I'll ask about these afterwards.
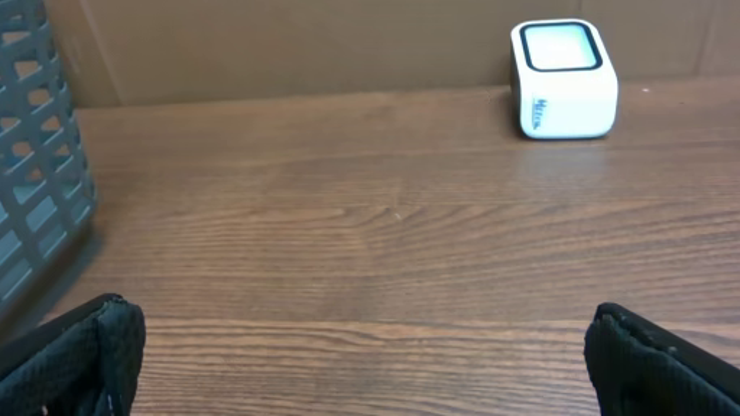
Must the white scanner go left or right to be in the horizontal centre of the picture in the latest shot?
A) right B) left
B)

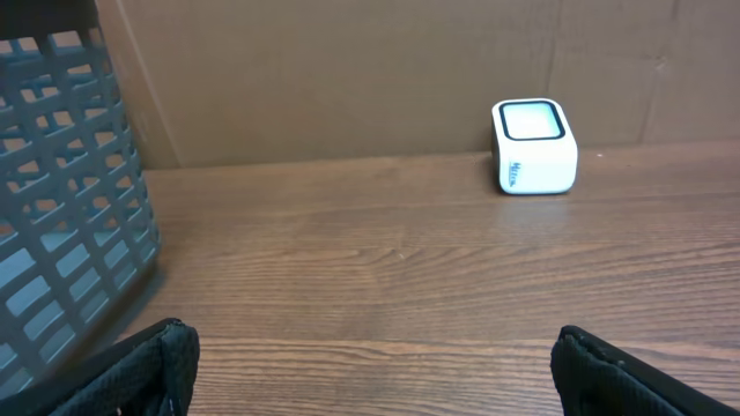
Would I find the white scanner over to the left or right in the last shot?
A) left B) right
B)

